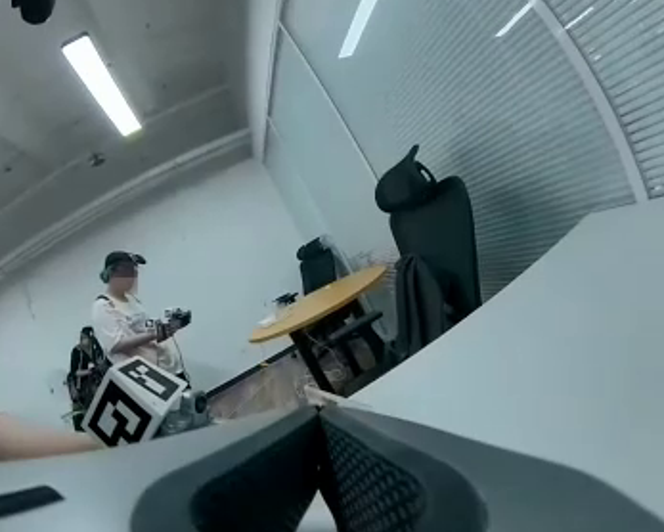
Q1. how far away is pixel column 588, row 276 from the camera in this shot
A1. 39.1 cm

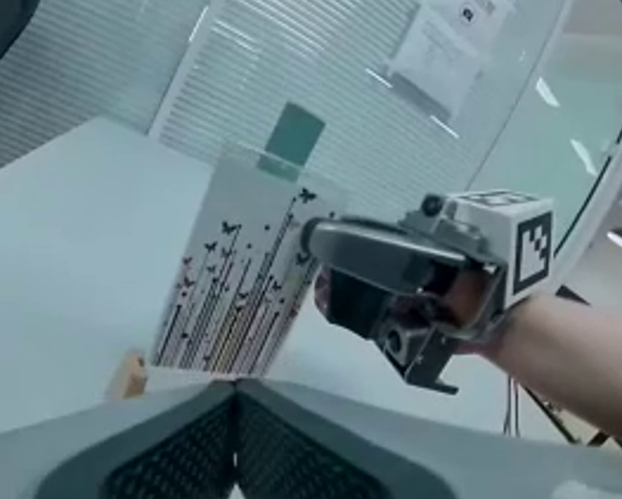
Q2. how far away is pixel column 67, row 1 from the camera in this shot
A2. 64.7 cm

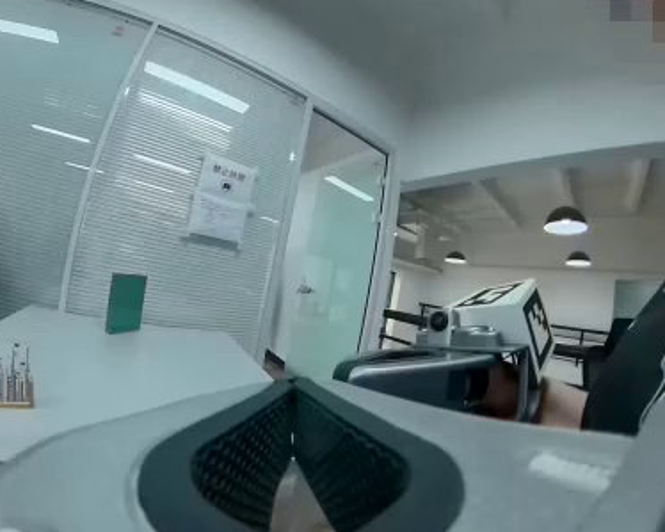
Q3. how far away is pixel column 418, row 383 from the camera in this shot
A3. 14.8 cm

